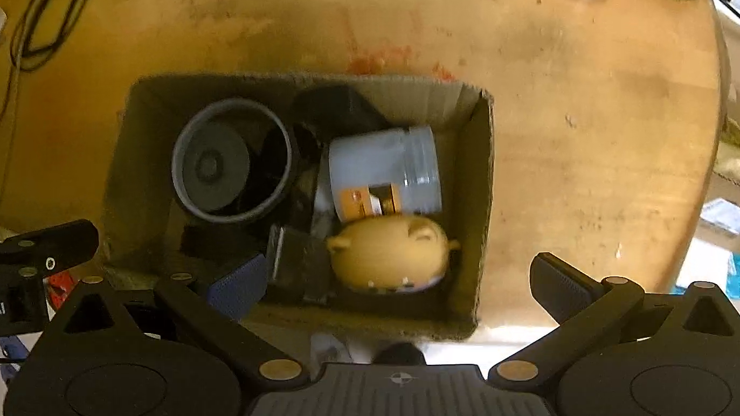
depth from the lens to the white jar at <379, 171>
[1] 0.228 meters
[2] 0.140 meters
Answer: 1
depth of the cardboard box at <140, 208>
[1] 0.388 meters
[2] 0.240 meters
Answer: 2
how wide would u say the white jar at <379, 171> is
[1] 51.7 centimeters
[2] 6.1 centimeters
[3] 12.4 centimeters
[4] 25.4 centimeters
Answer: 2
